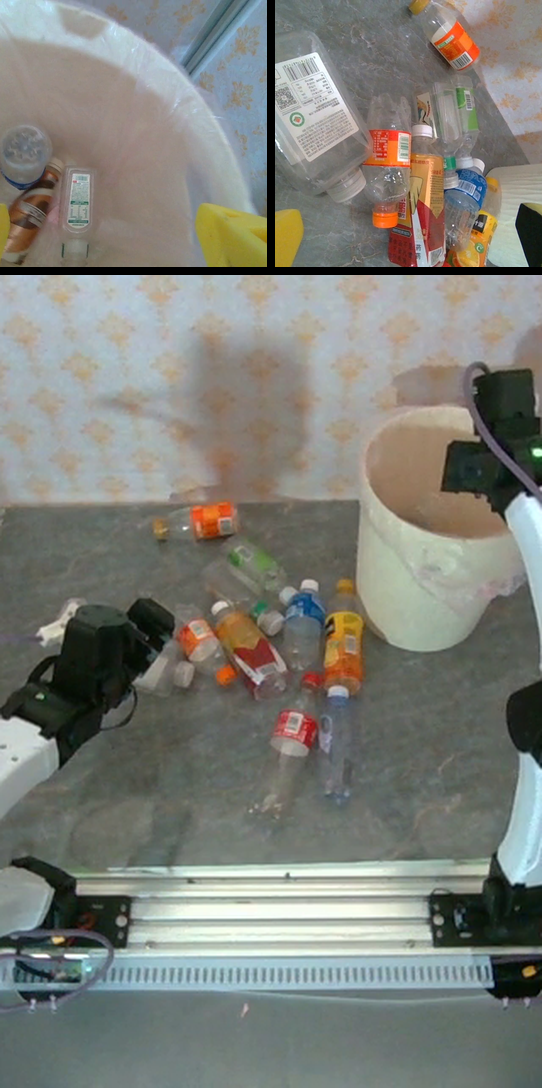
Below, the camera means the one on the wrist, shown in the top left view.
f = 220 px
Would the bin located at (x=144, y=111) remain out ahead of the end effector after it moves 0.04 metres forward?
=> Yep
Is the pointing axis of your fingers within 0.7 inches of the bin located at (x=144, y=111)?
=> Nope
